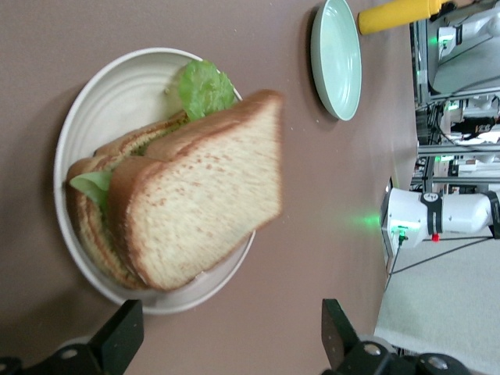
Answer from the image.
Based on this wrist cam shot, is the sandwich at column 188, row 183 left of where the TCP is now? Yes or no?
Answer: yes
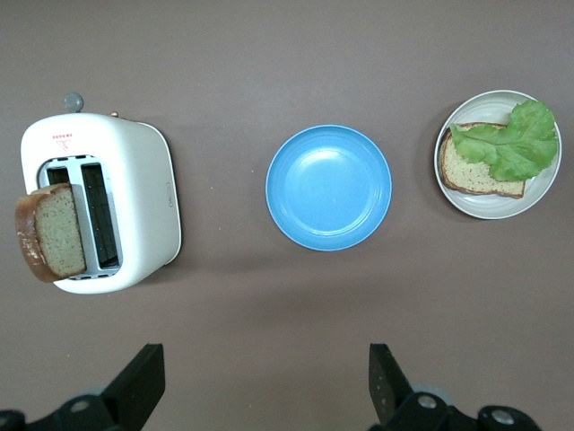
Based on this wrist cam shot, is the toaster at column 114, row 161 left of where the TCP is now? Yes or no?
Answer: yes
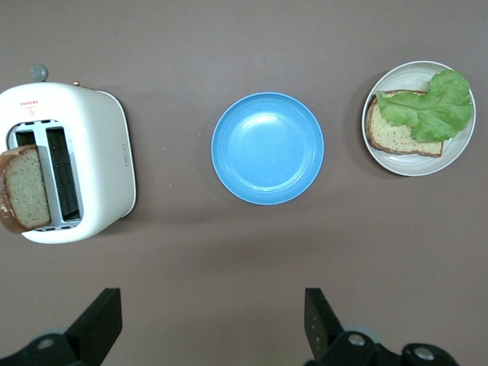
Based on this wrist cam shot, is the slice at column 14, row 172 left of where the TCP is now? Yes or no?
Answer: yes
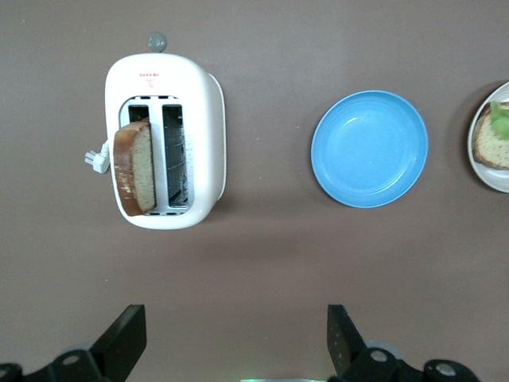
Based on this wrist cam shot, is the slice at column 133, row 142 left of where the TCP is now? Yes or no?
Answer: yes
